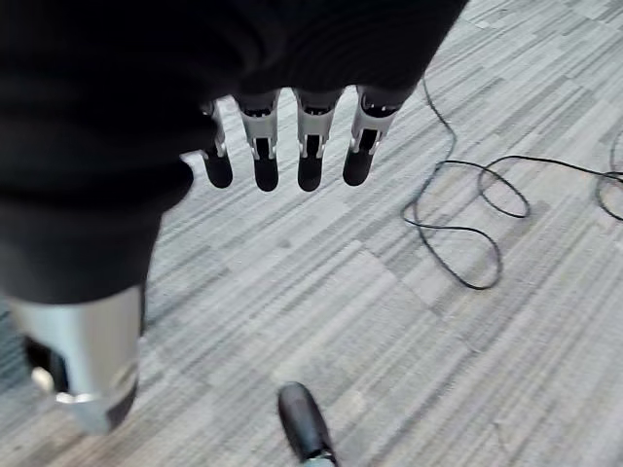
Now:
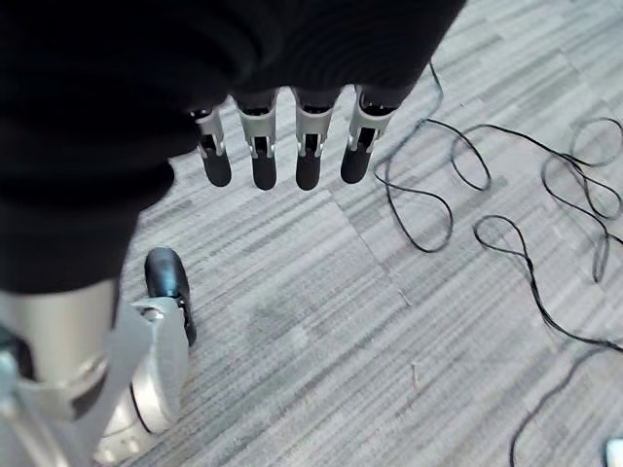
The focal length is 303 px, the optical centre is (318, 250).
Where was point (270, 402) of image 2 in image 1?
out of view
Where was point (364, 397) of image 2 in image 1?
out of view
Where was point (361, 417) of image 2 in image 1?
out of view
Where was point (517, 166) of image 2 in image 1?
moved
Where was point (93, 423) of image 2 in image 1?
out of view
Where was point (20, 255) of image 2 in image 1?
out of view
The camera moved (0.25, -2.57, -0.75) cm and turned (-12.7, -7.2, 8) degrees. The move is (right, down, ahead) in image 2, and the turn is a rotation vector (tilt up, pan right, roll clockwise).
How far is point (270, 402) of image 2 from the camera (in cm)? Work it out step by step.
Same point in image 1: out of view, so can't triangulate
Depth ≈ 56.6 cm
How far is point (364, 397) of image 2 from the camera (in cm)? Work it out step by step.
Same point in image 1: out of view, so can't triangulate
Depth ≈ 54.3 cm
